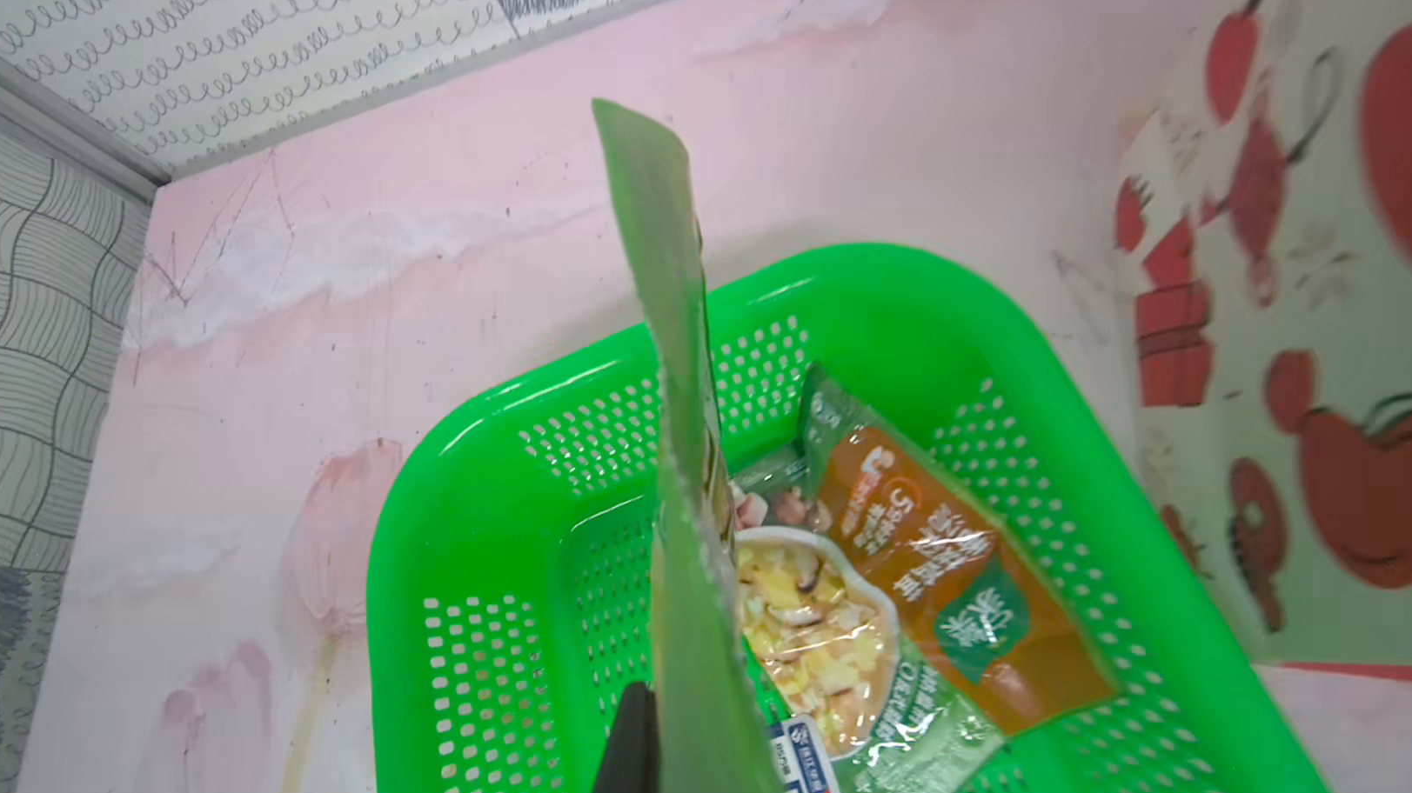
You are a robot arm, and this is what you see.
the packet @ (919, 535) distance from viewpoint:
23.3 centimeters
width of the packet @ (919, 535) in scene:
5.4 centimeters
